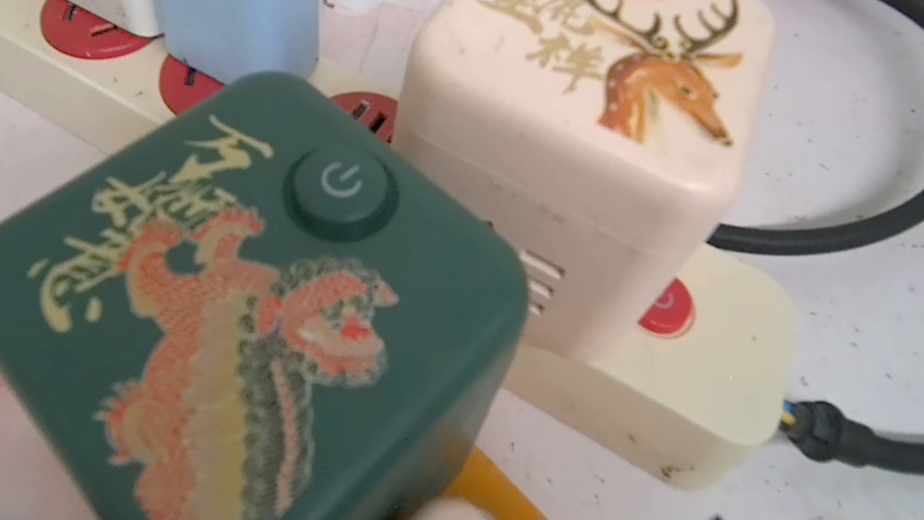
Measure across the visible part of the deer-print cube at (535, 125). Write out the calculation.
True size ≈ 5.3 cm
Edges: (405, 73), (732, 204)
Apparent size = √((732 - 405)² + (204 - 73)²) = 352 px
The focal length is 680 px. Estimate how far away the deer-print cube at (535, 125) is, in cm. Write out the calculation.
Distance from the camera = focal length · true size / apparent size = 680 · 5.3 / 352 = 10.2 cm
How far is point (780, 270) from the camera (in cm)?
20.2
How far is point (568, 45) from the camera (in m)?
0.113
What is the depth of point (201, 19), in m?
0.172
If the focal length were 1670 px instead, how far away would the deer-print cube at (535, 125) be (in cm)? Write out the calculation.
Distance from the camera = focal length · true size / apparent size = 1670 · 5.3 / 352 = 25.1 cm
